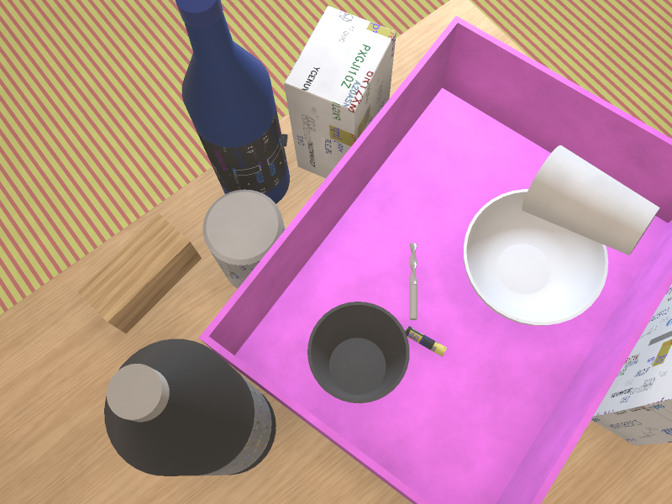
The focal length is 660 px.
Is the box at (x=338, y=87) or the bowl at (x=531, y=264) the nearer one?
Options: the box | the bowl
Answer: the box
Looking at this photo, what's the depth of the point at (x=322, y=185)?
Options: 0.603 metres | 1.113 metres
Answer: 0.603 metres
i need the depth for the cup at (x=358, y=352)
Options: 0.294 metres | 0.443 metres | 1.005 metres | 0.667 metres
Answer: 0.667 metres
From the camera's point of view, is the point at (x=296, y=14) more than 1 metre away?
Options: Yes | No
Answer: Yes
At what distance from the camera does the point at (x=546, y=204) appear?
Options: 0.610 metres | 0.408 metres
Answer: 0.610 metres
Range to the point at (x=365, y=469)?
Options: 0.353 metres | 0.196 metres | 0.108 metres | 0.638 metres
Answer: 0.638 metres
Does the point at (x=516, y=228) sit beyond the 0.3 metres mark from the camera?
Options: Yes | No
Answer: Yes
